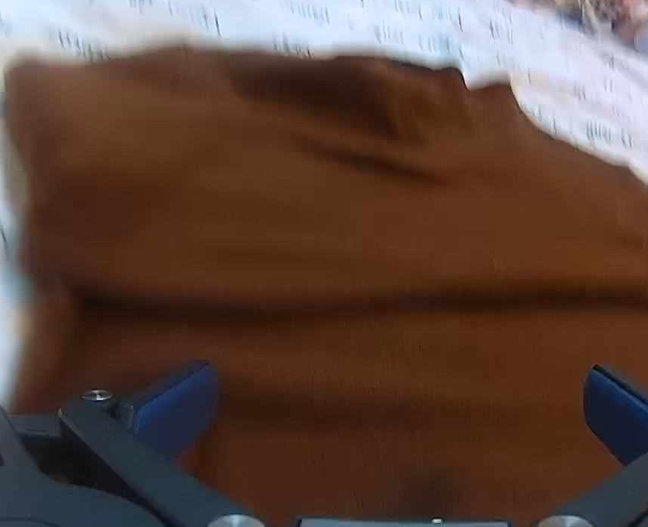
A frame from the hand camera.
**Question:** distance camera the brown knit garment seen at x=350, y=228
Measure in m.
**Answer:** 0.225 m

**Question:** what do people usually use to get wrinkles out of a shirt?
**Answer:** an iron

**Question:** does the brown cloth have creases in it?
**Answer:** yes, it does

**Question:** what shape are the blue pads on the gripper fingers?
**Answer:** they look like roughly rectangular blocks.

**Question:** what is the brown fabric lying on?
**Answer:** it's lying on a white cloth printed with writing.

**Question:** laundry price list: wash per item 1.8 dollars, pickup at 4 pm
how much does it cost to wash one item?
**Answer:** it costs 1.8 dollars per item.

